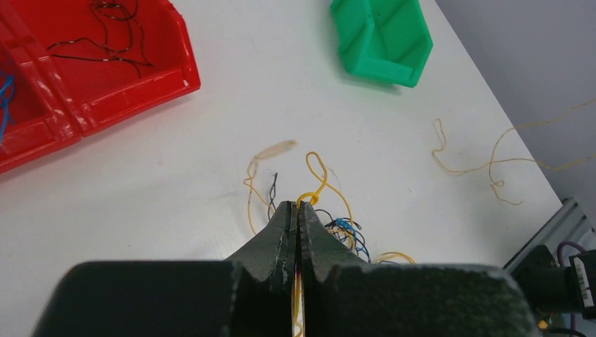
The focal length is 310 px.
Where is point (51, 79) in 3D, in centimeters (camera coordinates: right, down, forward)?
(-18.3, -6.7, 22.0)

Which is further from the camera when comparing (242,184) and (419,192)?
(419,192)

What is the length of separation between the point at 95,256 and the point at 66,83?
139 mm

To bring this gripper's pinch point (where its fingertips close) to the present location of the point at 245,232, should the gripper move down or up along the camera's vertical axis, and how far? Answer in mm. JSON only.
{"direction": "down", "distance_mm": 44}

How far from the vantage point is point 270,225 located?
0.109 m

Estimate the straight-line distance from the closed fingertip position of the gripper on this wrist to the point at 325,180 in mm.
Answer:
228

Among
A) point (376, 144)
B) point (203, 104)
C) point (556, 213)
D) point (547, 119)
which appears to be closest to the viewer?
point (203, 104)

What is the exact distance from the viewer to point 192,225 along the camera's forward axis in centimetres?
29.1

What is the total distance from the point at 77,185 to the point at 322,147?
10.28 inches

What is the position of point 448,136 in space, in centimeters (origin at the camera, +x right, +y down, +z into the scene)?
(24.9, -6.0, 51.9)

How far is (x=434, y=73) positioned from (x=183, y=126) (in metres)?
0.472

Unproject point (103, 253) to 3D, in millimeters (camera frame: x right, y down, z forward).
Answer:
(-166, 69, 252)

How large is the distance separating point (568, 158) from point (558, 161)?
1.7 centimetres

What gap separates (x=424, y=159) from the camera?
470mm

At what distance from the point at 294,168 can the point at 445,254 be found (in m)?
0.246

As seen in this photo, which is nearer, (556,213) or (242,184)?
(242,184)

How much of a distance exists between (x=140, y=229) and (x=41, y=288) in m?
0.077

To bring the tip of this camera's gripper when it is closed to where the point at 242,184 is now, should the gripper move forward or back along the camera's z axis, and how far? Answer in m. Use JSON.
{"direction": "forward", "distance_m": 0.178}

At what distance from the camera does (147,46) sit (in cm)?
31.5

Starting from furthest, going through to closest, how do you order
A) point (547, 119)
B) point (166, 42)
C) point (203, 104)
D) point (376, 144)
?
point (547, 119) → point (376, 144) → point (203, 104) → point (166, 42)

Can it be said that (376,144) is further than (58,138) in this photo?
Yes

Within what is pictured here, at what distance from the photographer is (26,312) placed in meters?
0.220

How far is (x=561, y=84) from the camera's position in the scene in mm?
596

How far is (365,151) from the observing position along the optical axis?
423 millimetres

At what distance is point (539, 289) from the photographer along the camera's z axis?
0.425m

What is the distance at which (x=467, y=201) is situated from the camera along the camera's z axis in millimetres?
480

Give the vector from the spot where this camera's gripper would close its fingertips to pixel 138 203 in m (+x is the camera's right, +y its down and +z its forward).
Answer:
(-0.148, 0.011, 0.128)
